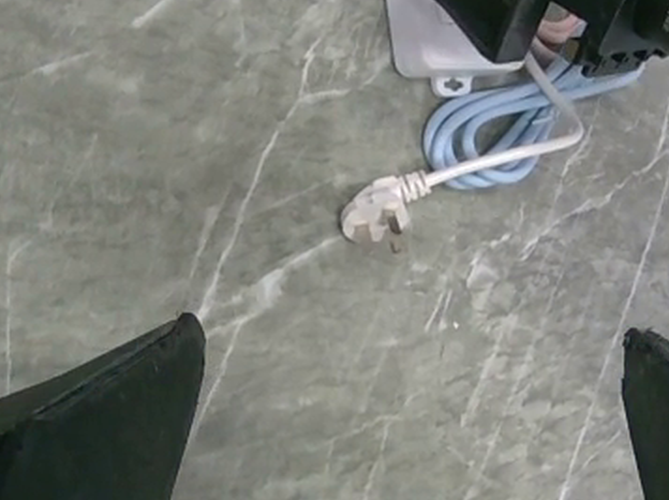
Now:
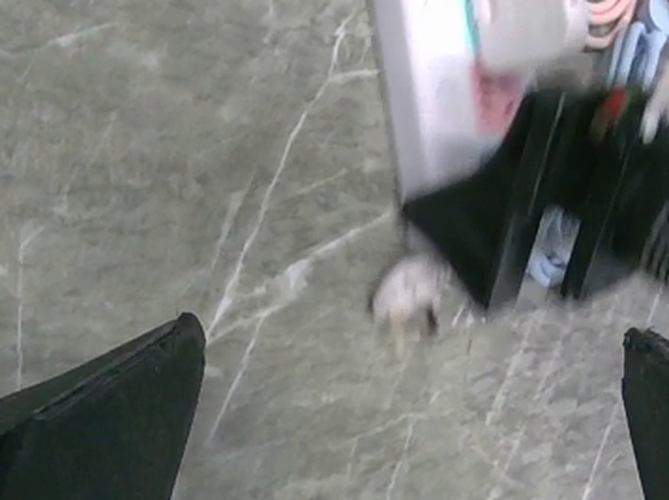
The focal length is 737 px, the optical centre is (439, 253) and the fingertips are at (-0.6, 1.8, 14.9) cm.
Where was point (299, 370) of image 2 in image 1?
[276, 375]
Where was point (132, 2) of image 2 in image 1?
[110, 32]
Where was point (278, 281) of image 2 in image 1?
[253, 290]
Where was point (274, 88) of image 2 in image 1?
[247, 109]
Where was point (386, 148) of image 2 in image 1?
[358, 163]
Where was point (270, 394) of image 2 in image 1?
[248, 397]
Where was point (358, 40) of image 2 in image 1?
[327, 62]
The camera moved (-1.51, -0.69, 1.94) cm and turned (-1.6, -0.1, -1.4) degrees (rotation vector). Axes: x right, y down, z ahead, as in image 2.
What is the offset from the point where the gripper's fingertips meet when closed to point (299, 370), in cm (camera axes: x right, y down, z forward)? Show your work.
Same point in image 1: (276, 375)
Lens distortion: small
Corrected for the turn = (276, 375) rotated by (1.6, 0.1, 1.4) degrees = (275, 350)
Disparity in x = 275 - 299 = -24 px
Pixels from centre = 275 - 439 = -164 px
Depth = (focal length × move right - pixels from centre × move ahead) / disparity = (737 × (-1.51) - (-164) × 1.94) / (-24) = (-1112.87 - (-318.16)) / (-24) = -794.71 / (-24) = 33.1 cm
Right of the camera = (x - centre x) × depth / focal length = (299 - 439) × 33.1 / 737 = -6.3 cm
Down from the camera = (y - centre y) × depth / focal length = (370 - 253) × 33.1 / 737 = 5.3 cm
Offset = (right, down, depth) - fingertips = (-6.3, 5.3, 33.1) - (-0.6, 1.8, 14.9) = (-5.7, 3.5, 18.2) cm
Between the fingers? no
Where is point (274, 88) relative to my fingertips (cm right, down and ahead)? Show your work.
Same point in image 1: (247, 109)
Lens distortion: small
Corrected for the turn = (247, 109) rotated by (1.6, 0.1, 1.4) degrees = (251, 83)
Disparity in x = 251 - 274 = -23 px
Pixels from centre = 251 - 439 = -188 px
Depth = (focal length × move right - pixels from centre × move ahead) / disparity = (737 × (-1.51) - (-188) × 1.94) / (-23) = (-1112.87 - (-364.72)) / (-23) = -748.15 / (-23) = 32.5 cm
Right of the camera = (x - centre x) × depth / focal length = (274 - 439) × 32.5 / 737 = -7.3 cm
Down from the camera = (y - centre y) × depth / focal length = (88 - 253) × 32.5 / 737 = -7.3 cm
Offset = (right, down, depth) - fingertips = (-7.3, -7.3, 32.5) - (-0.6, 1.8, 14.9) = (-6.7, -9.1, 17.6) cm
Between the fingers? no
